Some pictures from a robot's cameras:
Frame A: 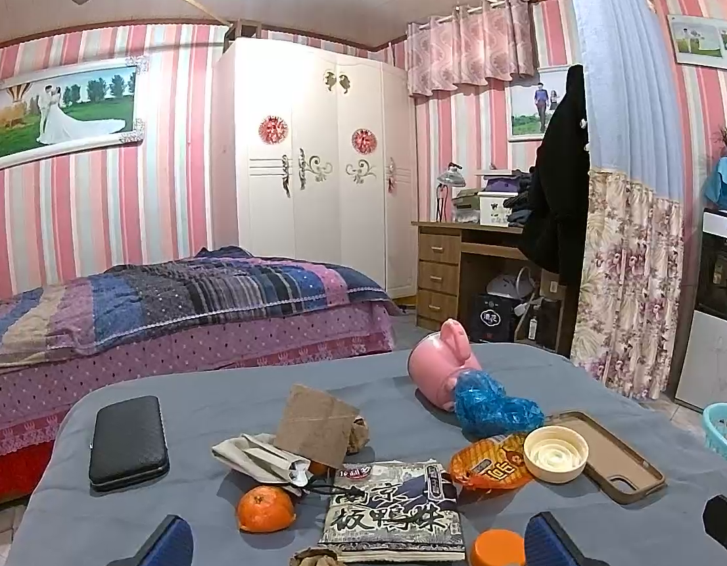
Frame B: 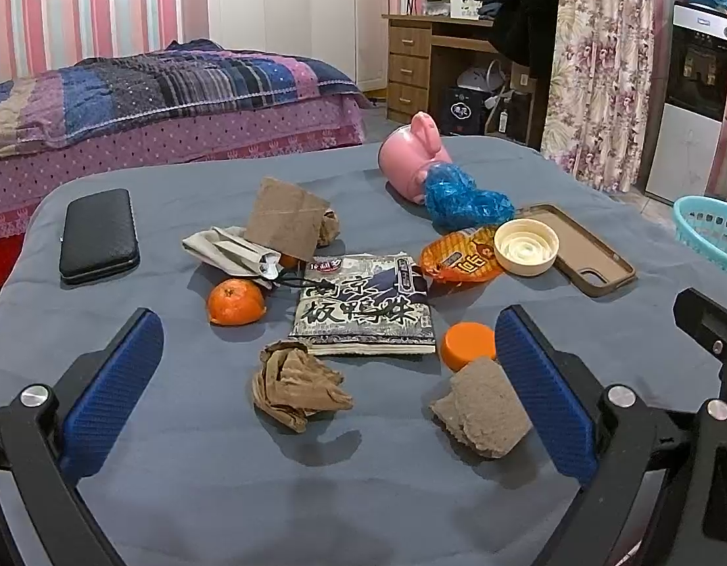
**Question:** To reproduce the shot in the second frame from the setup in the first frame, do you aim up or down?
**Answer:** down

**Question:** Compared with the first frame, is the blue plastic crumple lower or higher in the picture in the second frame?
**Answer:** higher

